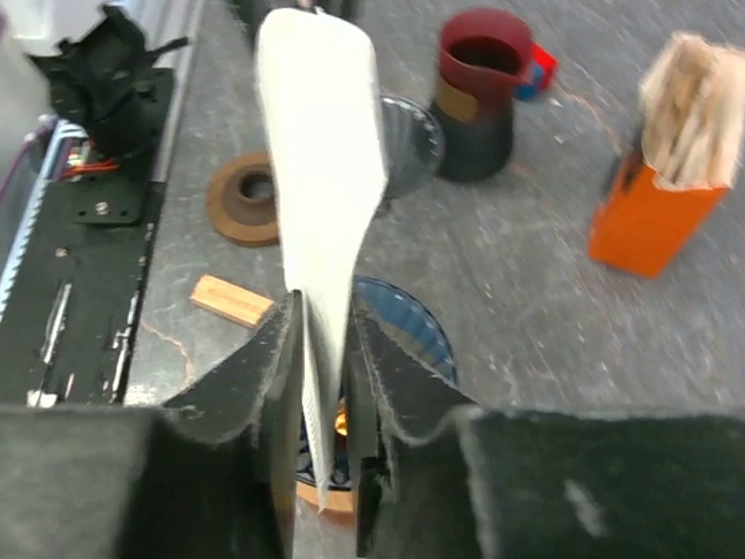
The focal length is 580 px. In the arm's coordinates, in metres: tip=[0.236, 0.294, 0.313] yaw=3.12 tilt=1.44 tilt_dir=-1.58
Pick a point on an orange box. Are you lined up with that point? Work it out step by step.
Orange box: at (673, 179)
Spot straight below the gripper: (322, 303)
Gap right in the picture: about 0.222 m
Gap up in the picture: about 0.173 m
Picture right, in the arm's axes = (cos(yaw), sin(yaw)) = (cos(3.12), sin(3.12)) = (-1.000, 0.022)
Picture up, in the arm's axes = (-sin(yaw), cos(yaw)) = (-0.022, -1.000)
Move = gap right * picture right + gap up * picture up = 0.222 * (-1.000, 0.022) + 0.173 * (-0.022, -1.000) = (-0.226, -0.168) m
Goal = tip + move = (0.236, 0.294) + (-0.226, -0.168) = (0.010, 0.126) m
Distance to move = sqrt((-0.226)^2 + (-0.168)^2) = 0.282 m
Lined up (within 0.02 m)? 0.282 >= 0.02, so no
